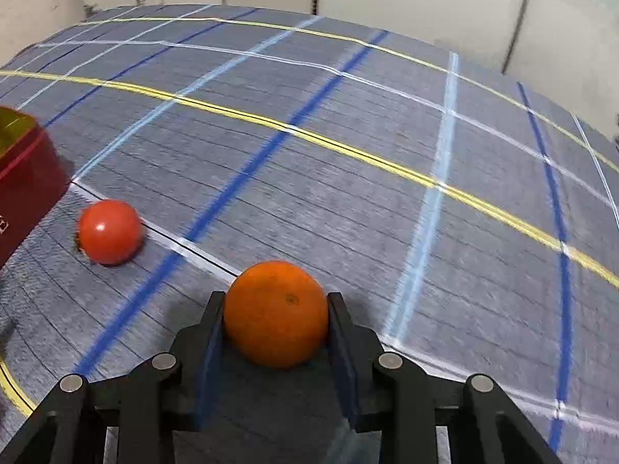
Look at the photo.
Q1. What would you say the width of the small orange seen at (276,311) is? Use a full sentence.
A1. The small orange seen at (276,311) is approximately 3.7 cm in width.

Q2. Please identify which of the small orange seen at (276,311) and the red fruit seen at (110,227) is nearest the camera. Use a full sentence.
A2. Of the small orange seen at (276,311) and the red fruit seen at (110,227), the camera is closer to the small orange.

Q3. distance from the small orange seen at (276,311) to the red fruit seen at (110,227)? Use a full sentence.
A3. distance from the small orange seen at (276,311) to the red fruit seen at (110,227) is roughly 8.1 cm

